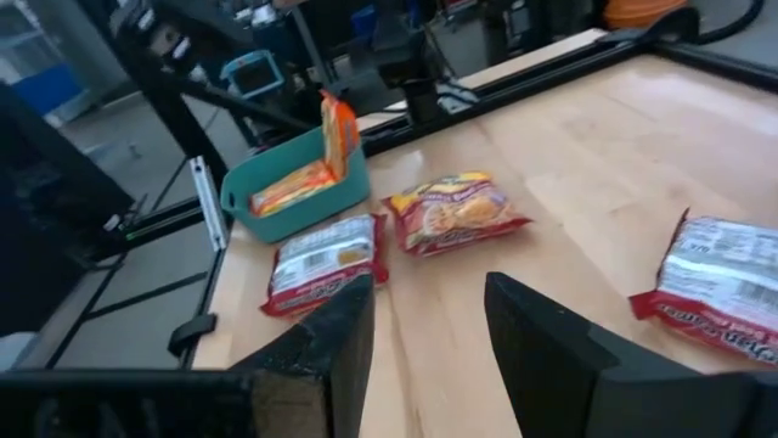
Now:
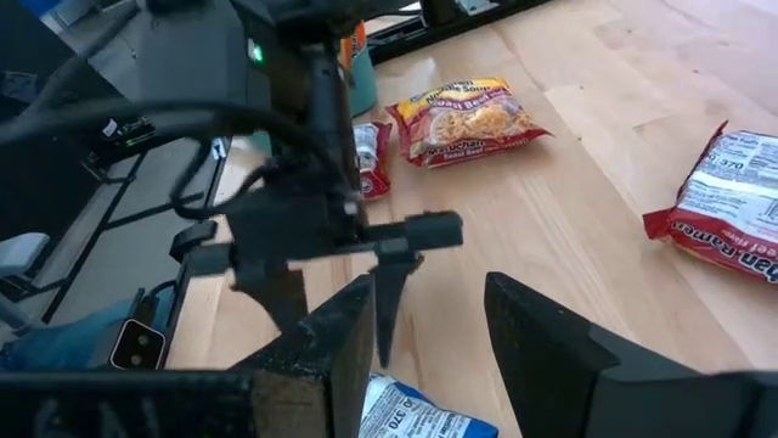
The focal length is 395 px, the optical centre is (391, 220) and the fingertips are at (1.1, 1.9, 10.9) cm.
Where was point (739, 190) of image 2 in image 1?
[710, 272]
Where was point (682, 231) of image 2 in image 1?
[666, 312]
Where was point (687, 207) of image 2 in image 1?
[667, 289]
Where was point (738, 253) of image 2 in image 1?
[720, 332]
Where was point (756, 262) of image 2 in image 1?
[738, 340]
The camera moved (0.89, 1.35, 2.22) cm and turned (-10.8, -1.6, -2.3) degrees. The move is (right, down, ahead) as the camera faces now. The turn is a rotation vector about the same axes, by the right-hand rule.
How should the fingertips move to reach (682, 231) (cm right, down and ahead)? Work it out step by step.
In image 1: (666, 312)
Lens distortion: small, but the shift is too small to rely on once the turn is undone
Estimated depth ≈ 25.6 cm
Right of the camera ≈ 19.1 cm
Down from the camera ≈ 0.7 cm
Offset = (right, down, depth) - fingertips = (19.1, 0.7, 25.6) - (1.1, 1.9, 10.9) = (18.0, -1.2, 14.7) cm
Between the fingers? no
